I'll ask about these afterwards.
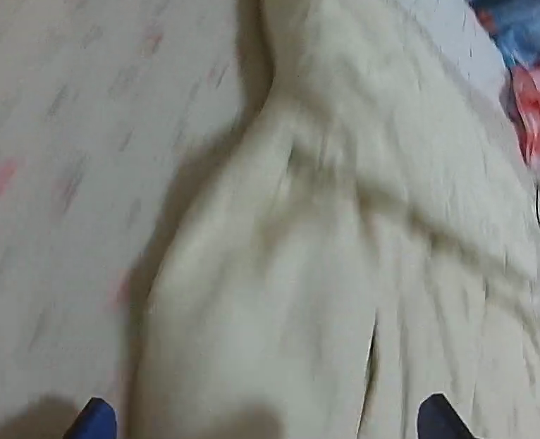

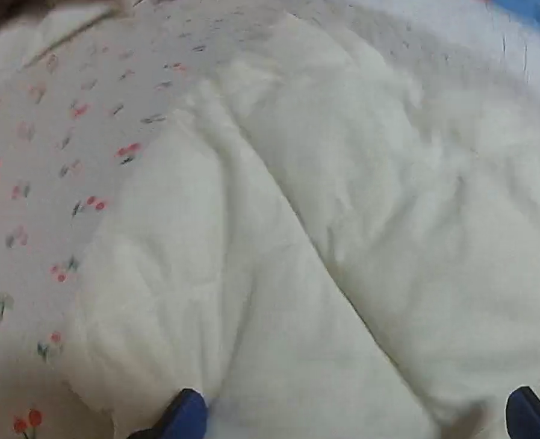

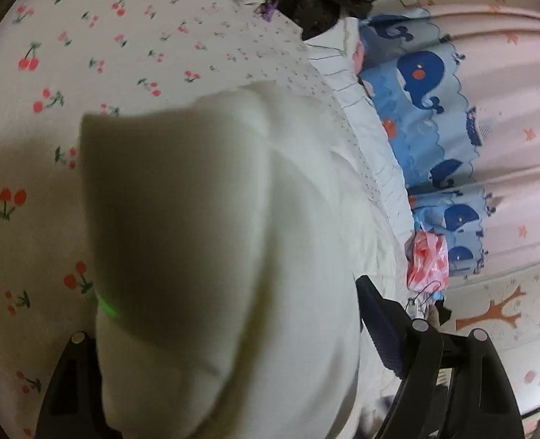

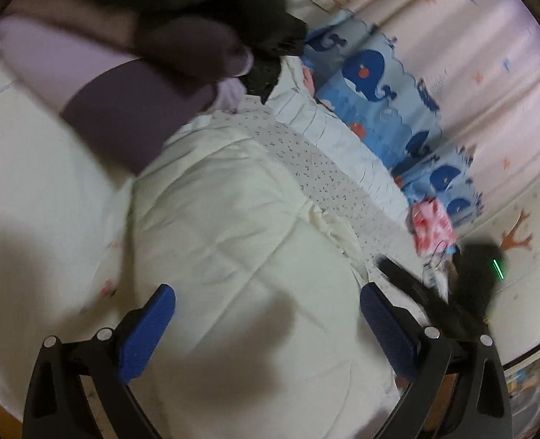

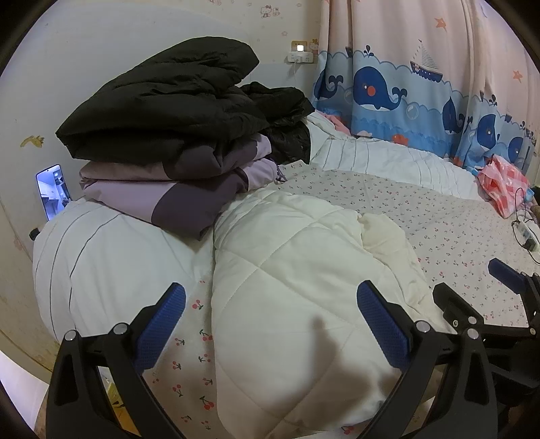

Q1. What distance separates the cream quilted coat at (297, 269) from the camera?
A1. 17.5 centimetres.

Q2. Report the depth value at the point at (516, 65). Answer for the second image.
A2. 51.9 centimetres.

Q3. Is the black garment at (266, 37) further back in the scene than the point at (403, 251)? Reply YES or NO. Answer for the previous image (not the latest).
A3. NO.

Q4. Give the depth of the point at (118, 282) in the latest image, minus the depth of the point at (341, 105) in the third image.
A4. -33.2 centimetres.

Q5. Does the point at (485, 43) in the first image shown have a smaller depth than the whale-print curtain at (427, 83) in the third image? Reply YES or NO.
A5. NO.

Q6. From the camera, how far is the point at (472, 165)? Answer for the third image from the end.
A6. 80.2 centimetres.

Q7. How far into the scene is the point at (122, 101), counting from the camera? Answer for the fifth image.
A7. 16.7 centimetres.

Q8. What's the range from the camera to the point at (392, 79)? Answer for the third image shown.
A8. 67.4 centimetres.

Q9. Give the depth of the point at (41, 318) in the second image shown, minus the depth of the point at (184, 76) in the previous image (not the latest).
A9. -2.9 centimetres.

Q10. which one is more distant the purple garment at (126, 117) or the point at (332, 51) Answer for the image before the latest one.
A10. The point at (332, 51).

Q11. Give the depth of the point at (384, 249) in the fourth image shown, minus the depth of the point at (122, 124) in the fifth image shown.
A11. 39.0 centimetres.

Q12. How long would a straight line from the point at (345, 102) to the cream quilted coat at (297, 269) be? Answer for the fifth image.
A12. 101.4 centimetres.

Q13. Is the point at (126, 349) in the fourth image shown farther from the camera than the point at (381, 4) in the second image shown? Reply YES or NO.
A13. NO.

